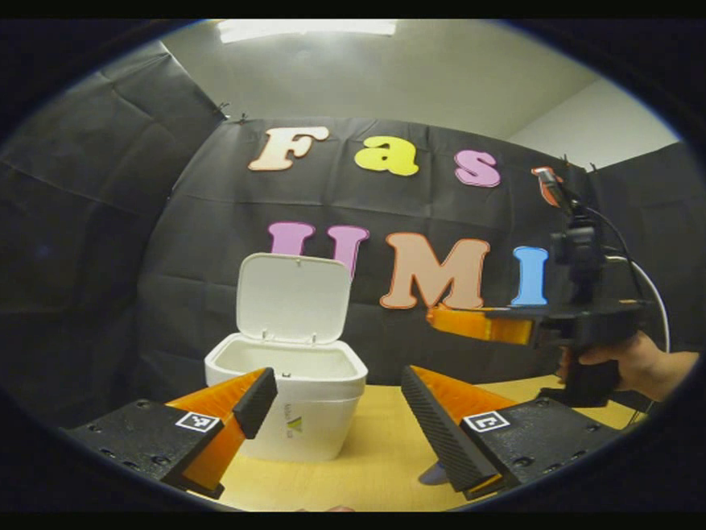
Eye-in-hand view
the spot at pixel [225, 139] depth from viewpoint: 829 mm
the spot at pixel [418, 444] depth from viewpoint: 410 mm
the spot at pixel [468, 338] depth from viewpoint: 727 mm
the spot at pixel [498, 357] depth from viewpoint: 706 mm
